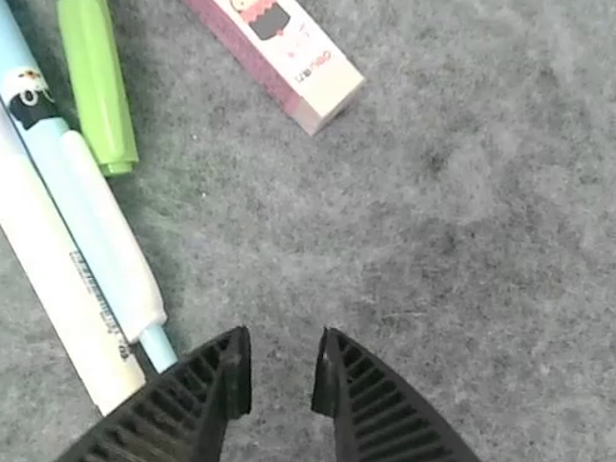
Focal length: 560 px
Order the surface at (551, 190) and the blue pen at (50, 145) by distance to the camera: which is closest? The blue pen at (50, 145).
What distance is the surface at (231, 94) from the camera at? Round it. Around 0.15 m.
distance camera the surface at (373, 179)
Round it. Around 0.15 m.
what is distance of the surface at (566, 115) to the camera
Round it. Around 0.17 m.
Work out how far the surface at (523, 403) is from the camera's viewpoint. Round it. Around 0.15 m.
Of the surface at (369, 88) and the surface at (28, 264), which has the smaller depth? The surface at (28, 264).
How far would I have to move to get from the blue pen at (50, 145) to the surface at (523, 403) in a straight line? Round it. Around 0.14 m.
